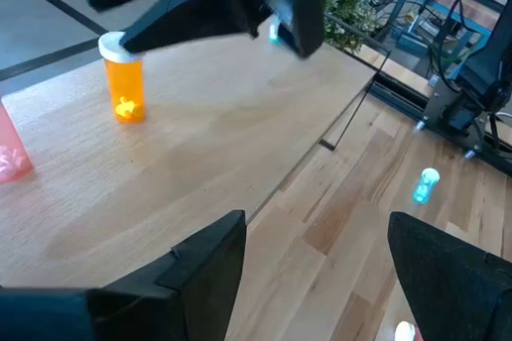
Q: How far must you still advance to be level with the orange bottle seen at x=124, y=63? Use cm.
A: 12.8 cm
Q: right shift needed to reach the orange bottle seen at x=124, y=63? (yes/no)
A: No
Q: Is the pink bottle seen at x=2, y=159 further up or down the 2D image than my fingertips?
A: Up
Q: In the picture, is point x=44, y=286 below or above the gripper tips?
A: Below
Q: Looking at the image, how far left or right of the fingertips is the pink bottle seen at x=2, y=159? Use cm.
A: Left 17.8 cm
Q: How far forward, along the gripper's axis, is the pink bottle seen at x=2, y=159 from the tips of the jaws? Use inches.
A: 3.0 in
